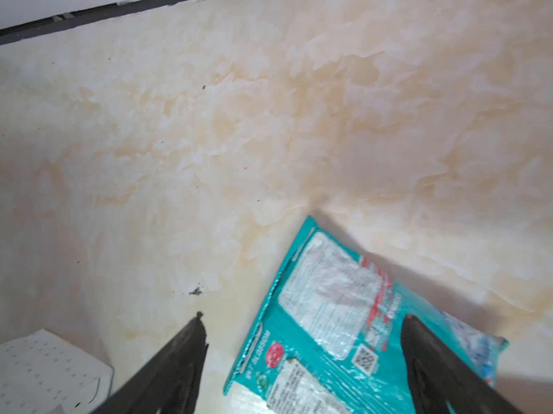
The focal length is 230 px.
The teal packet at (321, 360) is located 3.2 in from the end effector's fingertips.
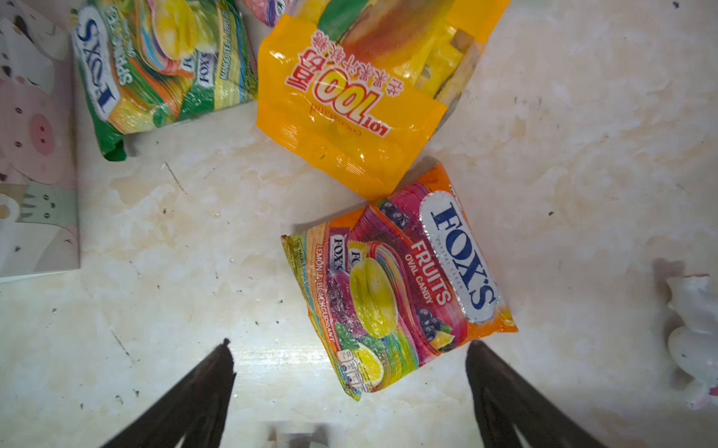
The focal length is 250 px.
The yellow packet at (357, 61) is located 6.6 in from the end effector's fingertips.
